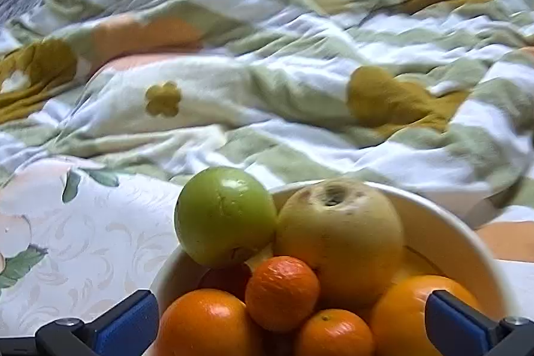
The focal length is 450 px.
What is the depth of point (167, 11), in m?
0.783
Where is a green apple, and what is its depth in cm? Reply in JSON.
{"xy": [223, 209], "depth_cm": 21.7}
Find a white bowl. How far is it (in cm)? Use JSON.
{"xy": [437, 234], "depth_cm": 24.7}
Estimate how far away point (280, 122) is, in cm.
65.7
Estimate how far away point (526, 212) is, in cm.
48.7
